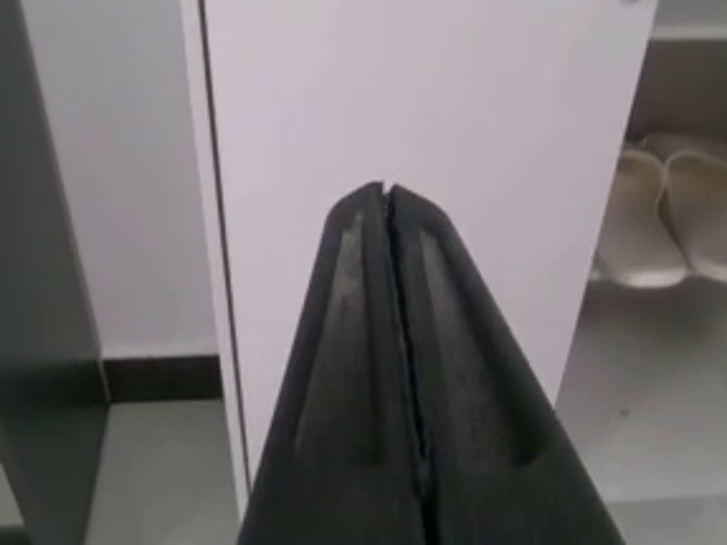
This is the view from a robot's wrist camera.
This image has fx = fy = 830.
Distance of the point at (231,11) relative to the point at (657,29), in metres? 0.257 metres
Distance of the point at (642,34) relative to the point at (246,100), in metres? 0.206 metres
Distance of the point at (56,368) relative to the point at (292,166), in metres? 0.382 metres
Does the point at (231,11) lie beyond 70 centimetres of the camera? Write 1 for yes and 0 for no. 0
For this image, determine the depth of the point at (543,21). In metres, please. 0.418 metres
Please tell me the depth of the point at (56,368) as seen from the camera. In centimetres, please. 72.4 centimetres
